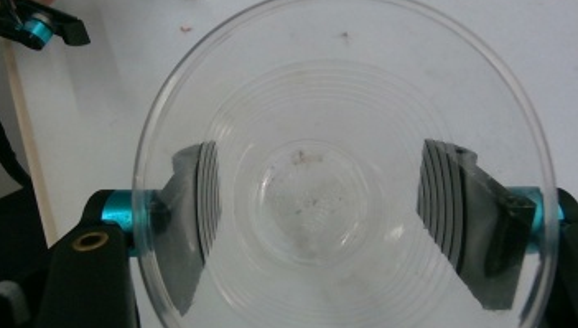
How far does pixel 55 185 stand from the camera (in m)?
0.259

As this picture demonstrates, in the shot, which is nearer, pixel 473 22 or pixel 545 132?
pixel 545 132

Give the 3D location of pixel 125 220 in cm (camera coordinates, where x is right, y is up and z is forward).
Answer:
(-3.4, -1.2, 7.3)

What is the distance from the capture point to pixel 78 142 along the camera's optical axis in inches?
10.67

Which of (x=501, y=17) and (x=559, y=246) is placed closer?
(x=559, y=246)

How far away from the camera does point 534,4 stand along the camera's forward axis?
11.47 inches

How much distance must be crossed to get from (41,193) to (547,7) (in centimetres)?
42.0

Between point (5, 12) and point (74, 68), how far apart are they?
7.1 cm

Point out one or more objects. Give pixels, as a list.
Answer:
- cup (328, 101)

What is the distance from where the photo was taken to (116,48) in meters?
0.304

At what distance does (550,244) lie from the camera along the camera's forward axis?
0.067 meters

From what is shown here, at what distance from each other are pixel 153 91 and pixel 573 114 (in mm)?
311

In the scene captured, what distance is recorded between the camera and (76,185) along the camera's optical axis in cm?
25.8

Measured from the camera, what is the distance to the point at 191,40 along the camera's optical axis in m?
0.302

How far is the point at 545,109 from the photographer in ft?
0.838

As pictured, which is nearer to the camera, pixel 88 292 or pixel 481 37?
pixel 88 292

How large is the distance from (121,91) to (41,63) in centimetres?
8.6

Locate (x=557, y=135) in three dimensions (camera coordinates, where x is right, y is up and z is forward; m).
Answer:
(0.184, 0.019, 0.247)
